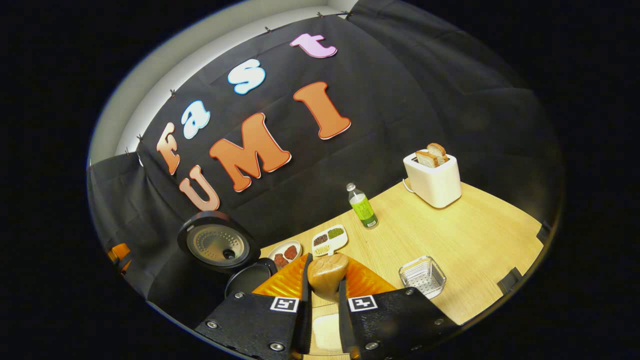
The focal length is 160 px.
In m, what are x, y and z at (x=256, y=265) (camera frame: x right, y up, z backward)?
(-0.209, -0.299, -0.420)

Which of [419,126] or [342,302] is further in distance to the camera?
[419,126]

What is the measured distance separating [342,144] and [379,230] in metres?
0.454

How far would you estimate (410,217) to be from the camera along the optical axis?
499mm

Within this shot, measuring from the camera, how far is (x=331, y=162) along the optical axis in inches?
29.40

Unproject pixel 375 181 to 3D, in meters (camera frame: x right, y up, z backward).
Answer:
(0.275, 0.011, -0.787)

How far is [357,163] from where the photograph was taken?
29.63 inches

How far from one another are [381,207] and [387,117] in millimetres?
485

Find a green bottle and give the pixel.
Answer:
[363, 208]

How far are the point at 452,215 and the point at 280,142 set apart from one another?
2.486 ft

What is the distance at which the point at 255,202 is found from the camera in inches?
31.57

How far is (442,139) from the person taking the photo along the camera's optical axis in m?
0.694

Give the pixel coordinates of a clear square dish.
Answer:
(422, 276)

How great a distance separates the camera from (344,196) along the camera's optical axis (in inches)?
31.85

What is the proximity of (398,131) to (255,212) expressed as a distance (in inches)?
35.47

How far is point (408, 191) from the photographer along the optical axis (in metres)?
0.643

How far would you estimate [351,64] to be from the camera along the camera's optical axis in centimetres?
57.1

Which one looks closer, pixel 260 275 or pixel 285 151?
pixel 260 275

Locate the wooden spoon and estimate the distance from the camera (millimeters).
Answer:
[327, 277], 85 millimeters
